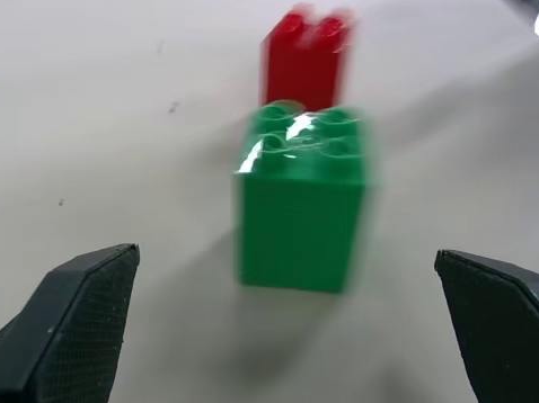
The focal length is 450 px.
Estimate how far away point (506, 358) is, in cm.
7.4
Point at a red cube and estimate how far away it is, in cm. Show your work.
Location: (307, 56)
Edges: (262, 51), (343, 63)
Apparent size = √((343 - 262)² + (63 - 51)²) = 82 px
Actual size ≈ 3.3 cm
Depth = focal length × actual size / apparent size = 450 × 3.3 / 82 = 18.1 cm
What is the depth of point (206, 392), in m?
0.101
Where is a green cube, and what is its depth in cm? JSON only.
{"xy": [302, 196], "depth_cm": 10.9}
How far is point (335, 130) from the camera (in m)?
0.121
